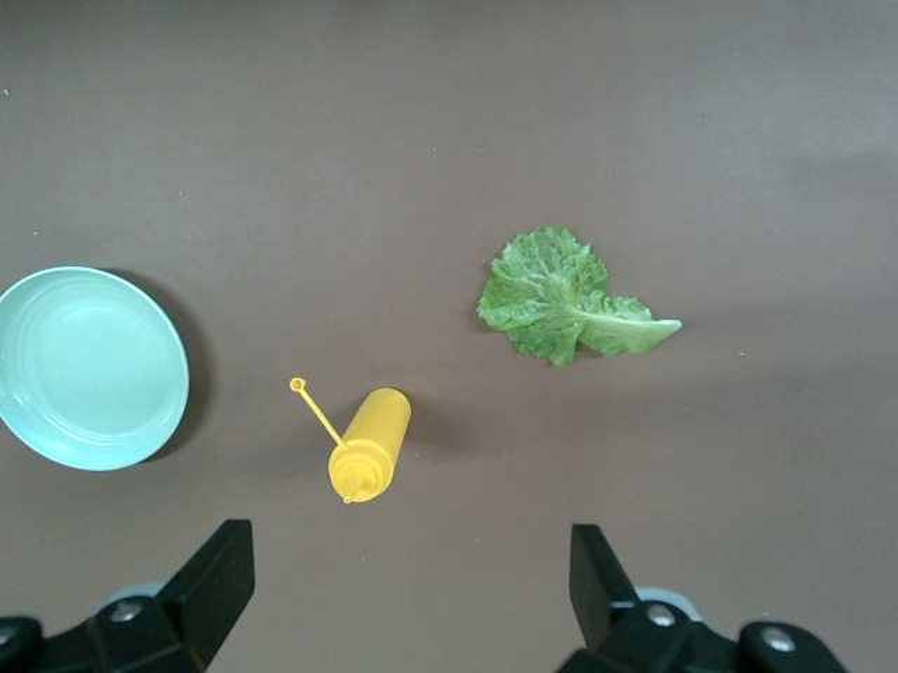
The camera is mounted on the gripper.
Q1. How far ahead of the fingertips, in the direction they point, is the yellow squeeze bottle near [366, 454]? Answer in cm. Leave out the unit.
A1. 21.7

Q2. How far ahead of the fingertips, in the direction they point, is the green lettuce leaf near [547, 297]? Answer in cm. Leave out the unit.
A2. 33.5

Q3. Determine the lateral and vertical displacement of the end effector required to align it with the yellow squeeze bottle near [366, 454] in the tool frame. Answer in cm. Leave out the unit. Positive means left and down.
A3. 4.8, 4.8

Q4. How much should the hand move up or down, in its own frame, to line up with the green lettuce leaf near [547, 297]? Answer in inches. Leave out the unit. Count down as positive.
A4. -2.3

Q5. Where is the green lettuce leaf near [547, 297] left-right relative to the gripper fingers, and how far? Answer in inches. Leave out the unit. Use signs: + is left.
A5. -3.9

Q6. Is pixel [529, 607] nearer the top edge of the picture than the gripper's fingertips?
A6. no

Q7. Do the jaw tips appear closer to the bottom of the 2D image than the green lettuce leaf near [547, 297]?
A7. yes

